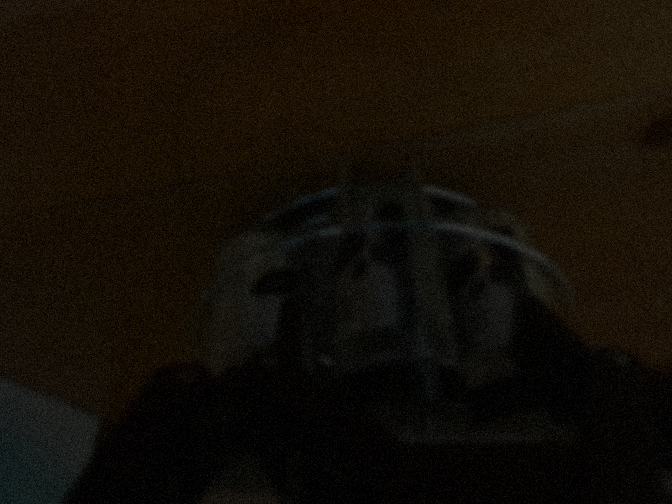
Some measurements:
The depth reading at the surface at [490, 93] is 18.9 centimeters.
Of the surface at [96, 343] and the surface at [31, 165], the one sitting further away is the surface at [96, 343].
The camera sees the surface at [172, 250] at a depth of 25.5 centimeters.
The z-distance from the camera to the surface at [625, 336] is 35.0 centimeters.
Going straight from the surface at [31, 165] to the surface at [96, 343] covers 16.4 centimeters.
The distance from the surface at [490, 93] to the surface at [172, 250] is 16.3 centimeters.
